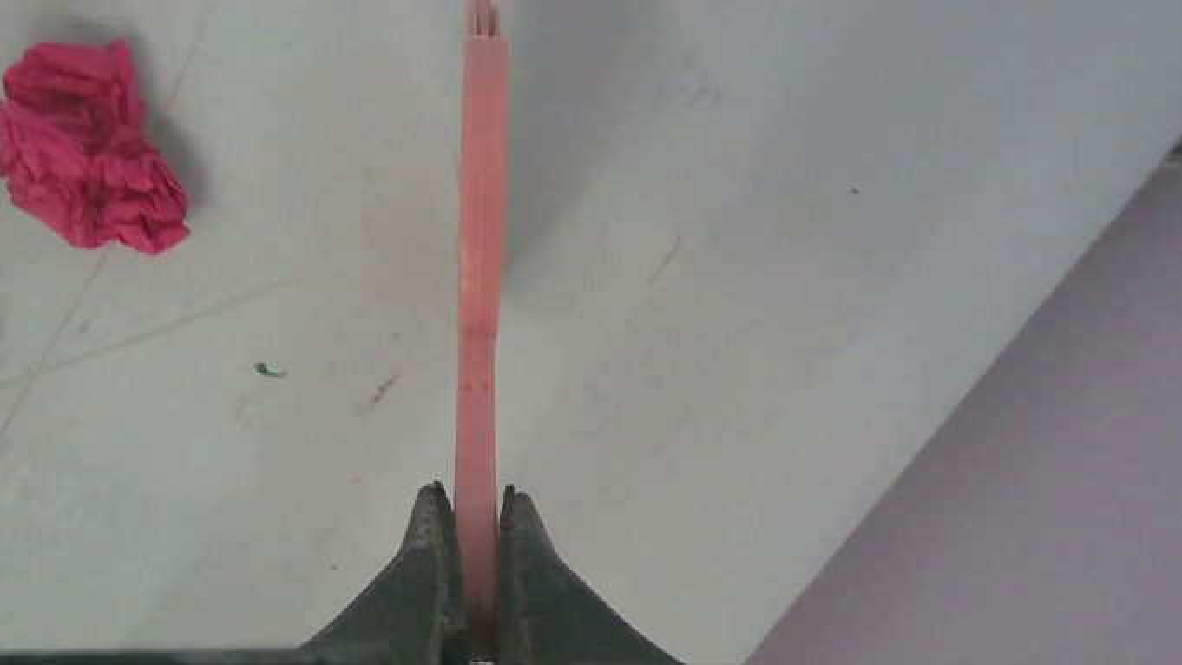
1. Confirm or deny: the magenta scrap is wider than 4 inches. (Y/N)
N
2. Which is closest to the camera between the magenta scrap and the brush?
the brush
